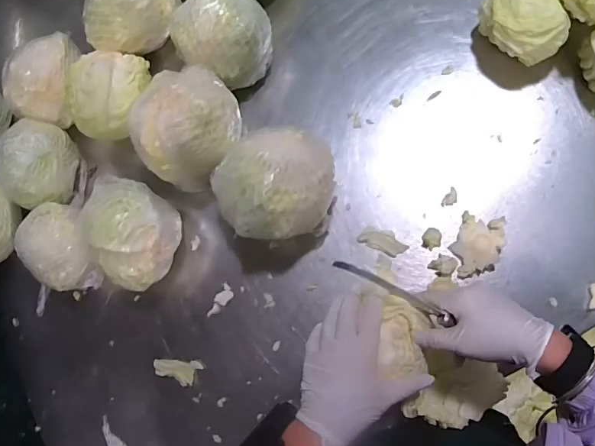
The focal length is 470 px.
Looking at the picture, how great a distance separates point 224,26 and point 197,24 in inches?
1.42

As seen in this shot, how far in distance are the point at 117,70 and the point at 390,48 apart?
37.7cm

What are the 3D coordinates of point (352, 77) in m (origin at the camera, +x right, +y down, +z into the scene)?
(0.073, -0.198, 0.615)

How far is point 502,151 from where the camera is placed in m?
0.558

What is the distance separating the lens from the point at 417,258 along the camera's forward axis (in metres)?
0.558

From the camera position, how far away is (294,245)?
593 mm

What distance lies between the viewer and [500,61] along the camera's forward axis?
57.7cm

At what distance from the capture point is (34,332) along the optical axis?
0.654m

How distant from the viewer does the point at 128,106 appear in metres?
0.572

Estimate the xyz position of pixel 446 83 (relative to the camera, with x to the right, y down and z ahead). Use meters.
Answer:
(0.198, -0.186, 0.587)

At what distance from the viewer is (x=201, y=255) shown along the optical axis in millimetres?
664

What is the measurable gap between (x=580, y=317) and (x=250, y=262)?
42.4 cm

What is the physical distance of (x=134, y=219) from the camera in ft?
1.717

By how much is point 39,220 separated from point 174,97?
253 mm

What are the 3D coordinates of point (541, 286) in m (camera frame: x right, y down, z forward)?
(0.297, 0.087, 0.523)

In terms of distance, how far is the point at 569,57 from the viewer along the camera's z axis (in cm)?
54.3
